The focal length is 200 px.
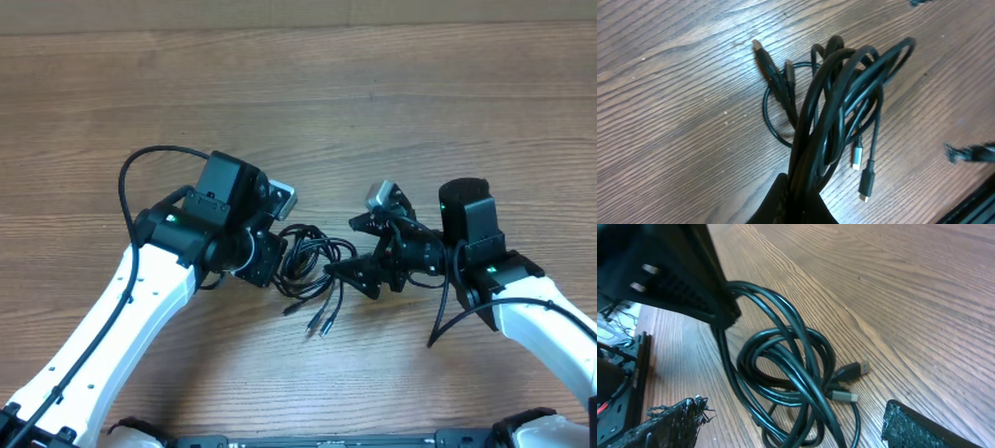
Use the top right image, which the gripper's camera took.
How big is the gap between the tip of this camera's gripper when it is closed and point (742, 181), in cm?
14.0

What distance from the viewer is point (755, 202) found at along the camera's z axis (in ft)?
0.73

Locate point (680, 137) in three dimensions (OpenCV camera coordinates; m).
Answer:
(-0.115, 0.025, 0.199)

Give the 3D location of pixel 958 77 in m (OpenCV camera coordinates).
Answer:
(0.220, -0.047, 0.272)

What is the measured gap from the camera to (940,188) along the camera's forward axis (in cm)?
28.2

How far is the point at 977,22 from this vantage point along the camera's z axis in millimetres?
272

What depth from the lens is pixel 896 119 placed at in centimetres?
25.5

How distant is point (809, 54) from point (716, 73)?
99 mm

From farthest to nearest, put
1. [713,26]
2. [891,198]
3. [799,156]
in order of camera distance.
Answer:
[891,198] > [713,26] > [799,156]

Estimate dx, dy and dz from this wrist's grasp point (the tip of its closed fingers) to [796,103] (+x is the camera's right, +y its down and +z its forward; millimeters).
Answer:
(1, -43, 129)

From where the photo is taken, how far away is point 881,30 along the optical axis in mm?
240

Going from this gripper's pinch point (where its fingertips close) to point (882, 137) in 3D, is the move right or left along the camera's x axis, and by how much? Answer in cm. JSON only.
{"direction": "right", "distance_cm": 10.9}

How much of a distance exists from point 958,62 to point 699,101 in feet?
1.07

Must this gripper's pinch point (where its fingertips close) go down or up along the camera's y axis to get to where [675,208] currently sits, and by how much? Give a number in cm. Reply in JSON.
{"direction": "down", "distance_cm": 6.4}

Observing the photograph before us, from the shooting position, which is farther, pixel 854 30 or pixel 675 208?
pixel 854 30

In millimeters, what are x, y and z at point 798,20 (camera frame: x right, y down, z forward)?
(2, -98, 216)

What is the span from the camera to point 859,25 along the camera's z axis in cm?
23.3

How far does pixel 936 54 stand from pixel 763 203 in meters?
0.29

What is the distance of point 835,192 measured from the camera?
244 millimetres

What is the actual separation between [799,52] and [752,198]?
16.7cm

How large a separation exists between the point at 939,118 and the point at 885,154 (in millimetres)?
94

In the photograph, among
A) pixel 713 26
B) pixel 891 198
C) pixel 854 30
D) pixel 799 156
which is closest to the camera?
pixel 799 156

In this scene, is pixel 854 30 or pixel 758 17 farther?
pixel 854 30

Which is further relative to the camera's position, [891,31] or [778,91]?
[891,31]

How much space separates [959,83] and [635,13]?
0.38 meters

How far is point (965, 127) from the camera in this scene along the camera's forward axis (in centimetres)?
28.3

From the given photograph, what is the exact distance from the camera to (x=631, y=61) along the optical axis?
0.18 m
